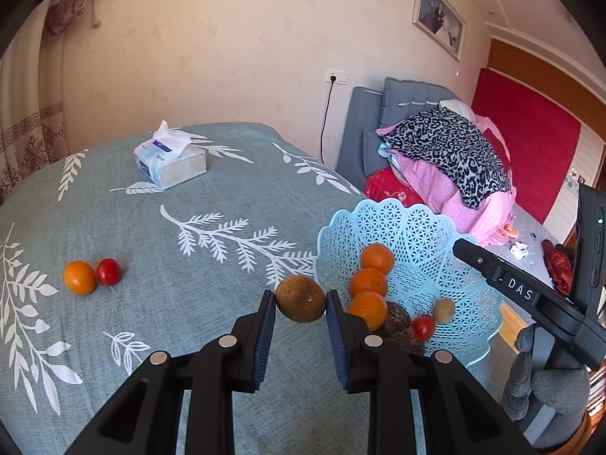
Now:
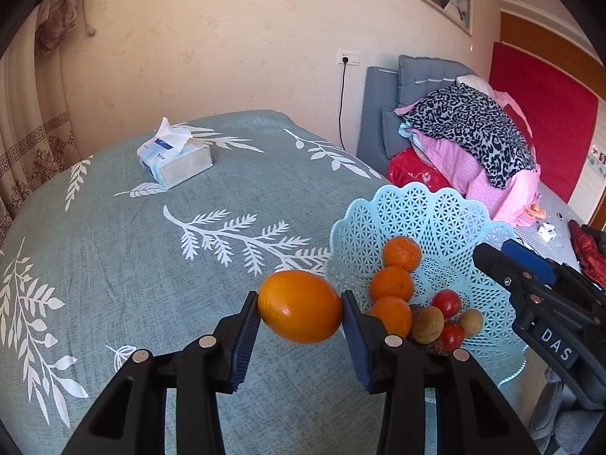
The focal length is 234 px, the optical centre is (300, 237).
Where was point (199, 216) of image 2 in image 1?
[195, 217]
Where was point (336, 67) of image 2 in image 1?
[323, 85]
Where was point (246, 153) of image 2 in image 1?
[237, 163]
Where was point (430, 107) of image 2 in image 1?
[410, 129]
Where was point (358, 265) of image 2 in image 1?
[339, 266]
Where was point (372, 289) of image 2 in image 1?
[351, 286]
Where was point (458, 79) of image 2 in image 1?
[441, 103]
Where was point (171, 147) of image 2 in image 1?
[170, 150]
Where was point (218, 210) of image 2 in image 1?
[213, 213]
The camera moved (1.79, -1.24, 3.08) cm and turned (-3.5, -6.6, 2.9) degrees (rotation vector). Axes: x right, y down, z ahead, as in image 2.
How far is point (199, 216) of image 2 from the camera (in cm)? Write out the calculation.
In image 1: (195, 217)
Lens distortion: too large to triangulate
Estimated depth ≈ 27.2 cm
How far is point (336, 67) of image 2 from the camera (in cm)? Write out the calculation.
In image 1: (323, 85)
Lens distortion: too large to triangulate
Estimated depth ≈ 111.8 cm
